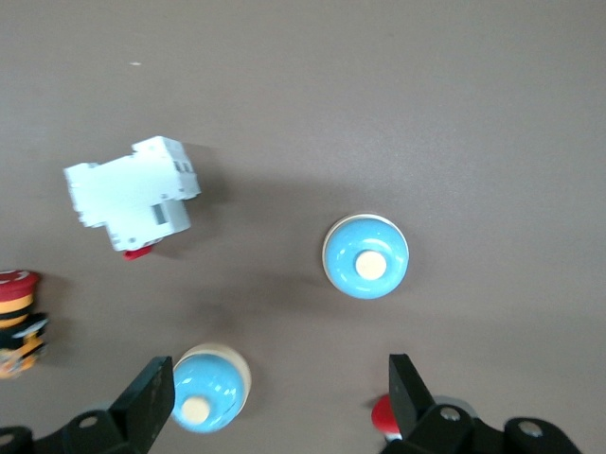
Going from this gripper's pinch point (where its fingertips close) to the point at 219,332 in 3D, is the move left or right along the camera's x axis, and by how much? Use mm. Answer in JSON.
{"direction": "left", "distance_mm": 59}

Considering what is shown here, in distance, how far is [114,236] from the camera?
25.6 centimetres

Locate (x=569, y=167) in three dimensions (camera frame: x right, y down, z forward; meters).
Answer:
(0.195, -0.045, 0.267)

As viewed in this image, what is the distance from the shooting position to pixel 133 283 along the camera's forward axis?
0.969 feet

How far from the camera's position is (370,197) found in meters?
0.278

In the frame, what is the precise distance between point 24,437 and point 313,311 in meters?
0.211

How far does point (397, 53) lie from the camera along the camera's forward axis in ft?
0.866

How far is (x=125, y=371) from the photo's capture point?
1.001ft

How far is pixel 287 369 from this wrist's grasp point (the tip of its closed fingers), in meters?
0.145

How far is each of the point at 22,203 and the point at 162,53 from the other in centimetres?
16.5

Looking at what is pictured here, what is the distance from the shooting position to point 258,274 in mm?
290

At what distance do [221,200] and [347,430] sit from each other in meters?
0.215

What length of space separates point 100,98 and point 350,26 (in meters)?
0.196

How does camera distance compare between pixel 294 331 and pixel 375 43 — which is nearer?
pixel 375 43

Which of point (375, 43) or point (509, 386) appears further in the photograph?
point (509, 386)

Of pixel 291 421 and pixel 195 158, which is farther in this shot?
pixel 291 421

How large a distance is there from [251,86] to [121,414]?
0.229 m

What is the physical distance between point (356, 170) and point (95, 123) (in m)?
0.204

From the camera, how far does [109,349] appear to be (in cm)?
30.3

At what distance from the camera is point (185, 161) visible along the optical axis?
27.2 centimetres

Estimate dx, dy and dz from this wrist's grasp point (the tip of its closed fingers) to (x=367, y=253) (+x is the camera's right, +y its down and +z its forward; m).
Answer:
(0.053, -0.043, 0.082)

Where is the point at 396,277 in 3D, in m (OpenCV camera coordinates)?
(0.063, 0.034, 0.253)

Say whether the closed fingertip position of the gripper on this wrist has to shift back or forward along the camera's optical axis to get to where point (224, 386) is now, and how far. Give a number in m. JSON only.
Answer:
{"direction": "forward", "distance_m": 0.107}

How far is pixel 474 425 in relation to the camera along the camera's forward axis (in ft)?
0.332

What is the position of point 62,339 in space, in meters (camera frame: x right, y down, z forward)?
(-0.203, 0.093, 0.304)
